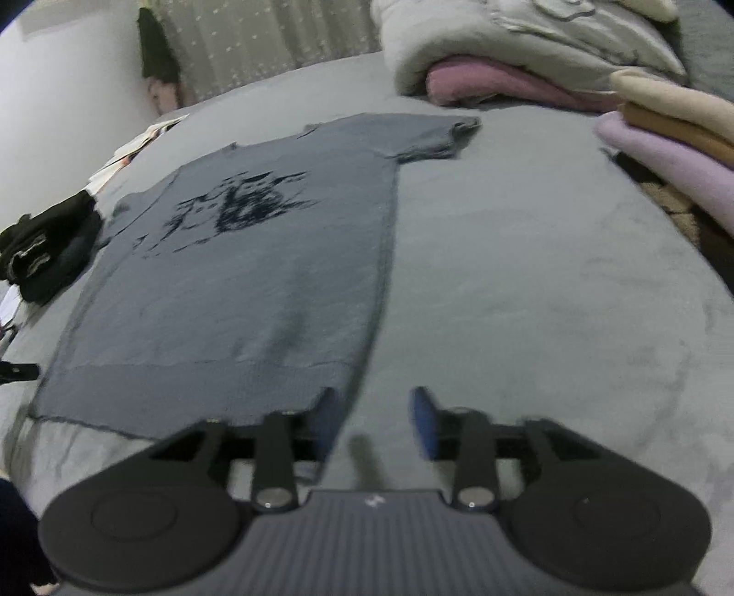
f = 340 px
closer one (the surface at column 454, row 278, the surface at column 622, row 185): The surface at column 454, row 278.
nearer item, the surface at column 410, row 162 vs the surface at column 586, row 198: The surface at column 586, row 198.
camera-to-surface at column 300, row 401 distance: 195 millimeters.
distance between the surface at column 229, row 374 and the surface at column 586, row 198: 337 millimeters.
